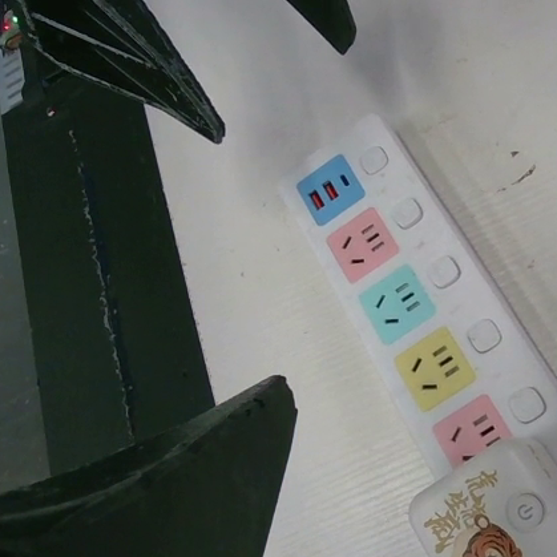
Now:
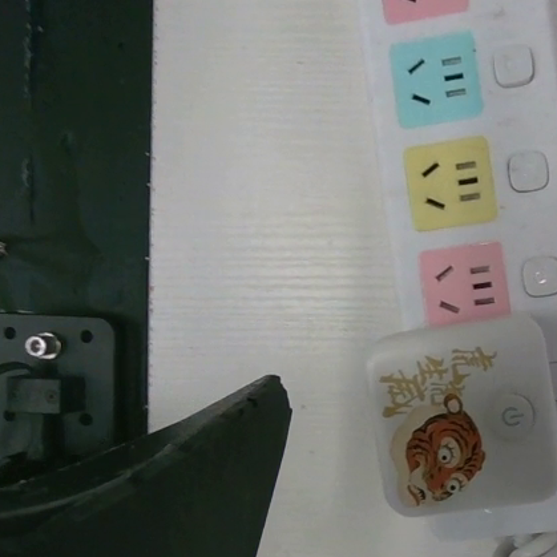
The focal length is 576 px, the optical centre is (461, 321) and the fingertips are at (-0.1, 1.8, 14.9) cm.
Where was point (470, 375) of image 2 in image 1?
[485, 494]
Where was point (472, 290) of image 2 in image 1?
[481, 437]
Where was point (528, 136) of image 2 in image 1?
[474, 312]
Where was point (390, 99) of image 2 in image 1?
[371, 330]
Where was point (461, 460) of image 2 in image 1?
out of view
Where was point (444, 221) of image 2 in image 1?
[440, 396]
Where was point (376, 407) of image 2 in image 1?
[430, 548]
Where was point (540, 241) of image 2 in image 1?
[514, 380]
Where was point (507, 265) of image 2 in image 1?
[498, 408]
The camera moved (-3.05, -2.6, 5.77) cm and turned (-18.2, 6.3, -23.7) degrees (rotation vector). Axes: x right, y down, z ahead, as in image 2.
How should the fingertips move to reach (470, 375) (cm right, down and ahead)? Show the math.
In image 1: (485, 494)
Lens distortion: small
With the camera's turn undone = (485, 494) rotated by (18.2, -6.3, 23.7) degrees = (391, 294)
Parallax in y = 294 − 375 = -81 px
Pixels from centre = 294 − 321 = -27 px
Depth = (focal length × move down − pixels from centre × move ahead) / parallax = (576 × (-2.6) − (-27) × 5.77) / (-81) = (-1497.6 − (-155.79)) / (-81) = -1341.81 / (-81) = 16.6 cm
Right of the camera = (x − centre x) × depth / focal length = (470 − 461) × 16.6 / 576 = 0.3 cm
Down from the camera = (y − centre y) × depth / focal length = (375 − 321) × 16.6 / 576 = 1.6 cm
Offset = (right, down, depth) − fingertips = (0.3, 1.6, 16.6) − (-0.1, 1.8, 14.9) = (0.4, -0.2, 1.7) cm
Between the fingers? maybe
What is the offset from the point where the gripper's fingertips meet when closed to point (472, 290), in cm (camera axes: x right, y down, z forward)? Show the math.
In image 1: (481, 437)
Lens distortion: small
With the camera's turn undone = (481, 437) rotated by (18.2, -6.3, 23.7) degrees = (408, 242)
Parallax in x = 408 − 472 = -64 px
Pixels from centre = 408 − 461 = -53 px
Depth = (focal length × move right − pixels from centre × move ahead) / parallax = (576 × (-3.05) − (-53) × 5.77) / (-64) = (-1756.8 − (-305.81)) / (-64) = -1450.99 / (-64) = 22.7 cm
Right of the camera = (x − centre x) × depth / focal length = (472 − 461) × 22.7 / 576 = 0.4 cm
Down from the camera = (y − centre y) × depth / focal length = (290 − 321) × 22.7 / 576 = -1.2 cm
Offset = (right, down, depth) − fingertips = (0.4, -1.2, 22.7) − (-0.1, 1.8, 14.9) = (0.5, -3.0, 7.8) cm
Between the fingers? no
